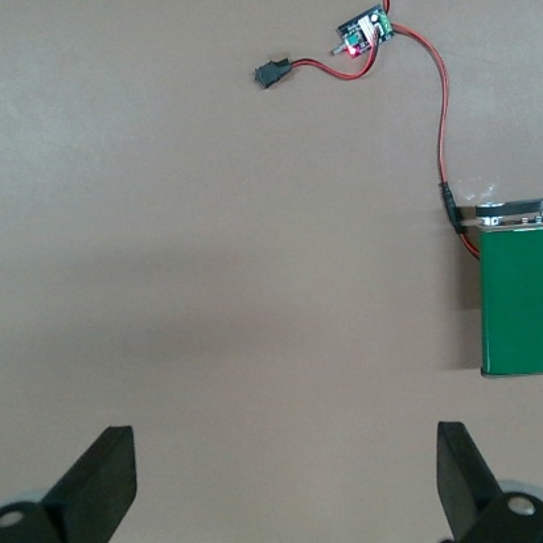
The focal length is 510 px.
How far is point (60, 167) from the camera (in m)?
0.56
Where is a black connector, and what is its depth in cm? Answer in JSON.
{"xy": [268, 74], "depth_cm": 52.9}
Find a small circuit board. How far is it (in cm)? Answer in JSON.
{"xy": [371, 25], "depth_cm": 52.3}
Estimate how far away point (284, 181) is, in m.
0.56
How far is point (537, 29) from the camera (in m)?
0.53
